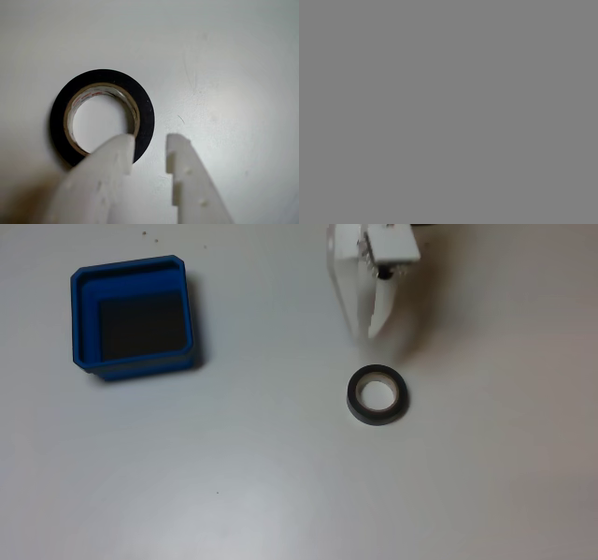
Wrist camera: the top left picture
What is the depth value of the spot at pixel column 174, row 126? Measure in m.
0.135
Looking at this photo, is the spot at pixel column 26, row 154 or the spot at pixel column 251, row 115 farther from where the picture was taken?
spot at pixel column 251, row 115
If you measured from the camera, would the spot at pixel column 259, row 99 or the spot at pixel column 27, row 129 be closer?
spot at pixel column 27, row 129
